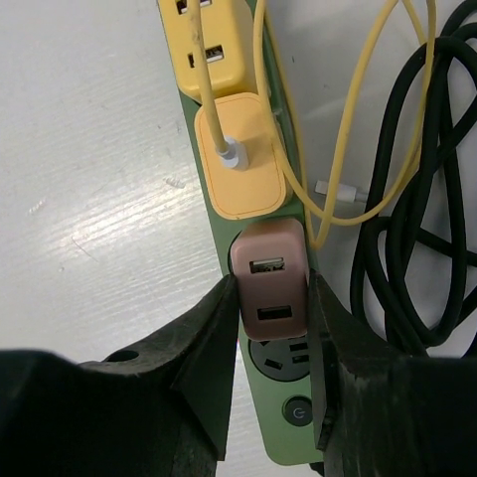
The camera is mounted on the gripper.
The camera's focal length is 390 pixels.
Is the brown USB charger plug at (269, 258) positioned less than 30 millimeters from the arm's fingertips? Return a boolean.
true
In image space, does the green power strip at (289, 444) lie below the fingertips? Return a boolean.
True.
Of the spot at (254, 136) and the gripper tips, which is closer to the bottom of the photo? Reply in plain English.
The gripper tips are nearer the bottom of the photo than the spot at (254, 136).
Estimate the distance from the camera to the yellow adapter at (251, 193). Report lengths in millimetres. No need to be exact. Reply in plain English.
134 millimeters.
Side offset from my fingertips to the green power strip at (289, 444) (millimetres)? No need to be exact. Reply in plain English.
About 7 millimeters to the right.
